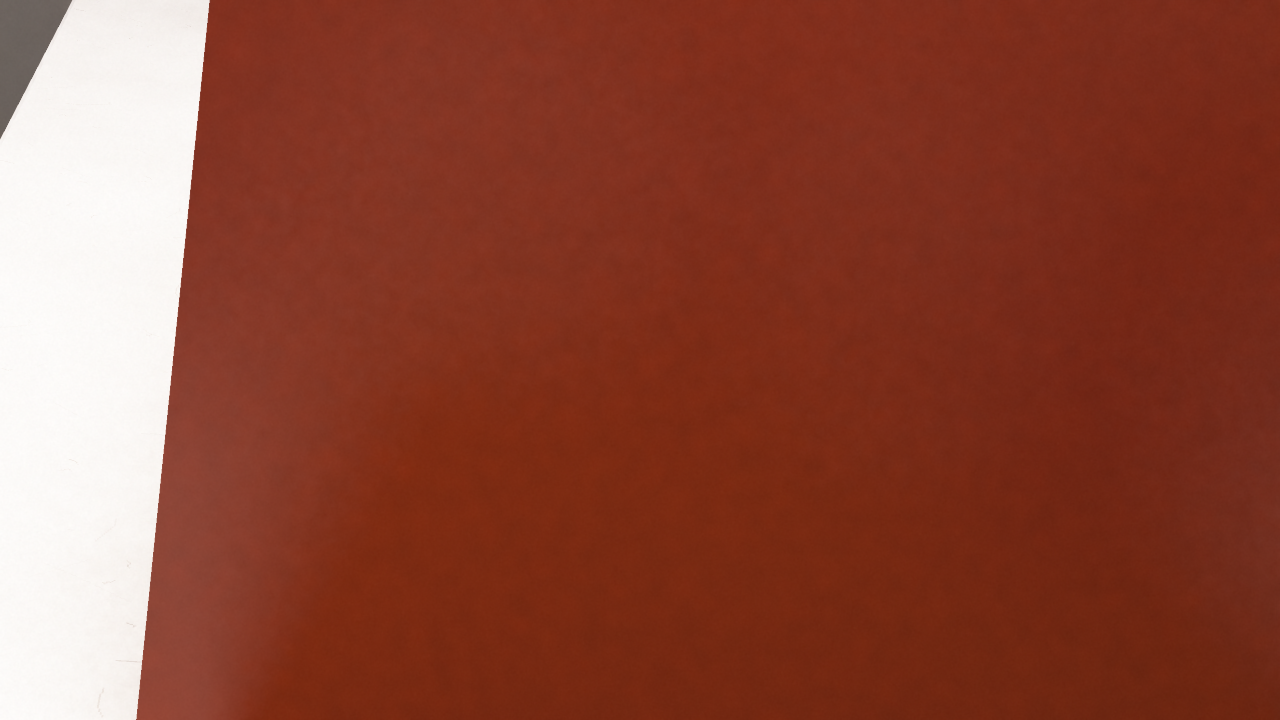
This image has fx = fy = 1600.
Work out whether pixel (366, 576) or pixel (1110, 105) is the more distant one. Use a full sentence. Of pixel (366, 576) and pixel (1110, 105), the one farther from the camera is pixel (366, 576).
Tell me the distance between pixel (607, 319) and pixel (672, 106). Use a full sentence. The actual distance between pixel (607, 319) and pixel (672, 106) is close to 3.6 cm.
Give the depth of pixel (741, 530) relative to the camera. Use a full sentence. The camera is separated from pixel (741, 530) by 26.5 cm.
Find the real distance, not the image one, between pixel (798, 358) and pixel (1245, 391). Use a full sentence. A string stretched from pixel (798, 358) to pixel (1245, 391) would measure 7.1 cm.
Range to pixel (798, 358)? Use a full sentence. Measured from the camera, pixel (798, 358) is 25.2 cm away.
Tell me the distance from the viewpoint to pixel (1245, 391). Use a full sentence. The depth of pixel (1245, 391) is 25.3 cm.
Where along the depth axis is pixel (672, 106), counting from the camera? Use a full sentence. By my estimate, pixel (672, 106) is 23.4 cm from the camera.
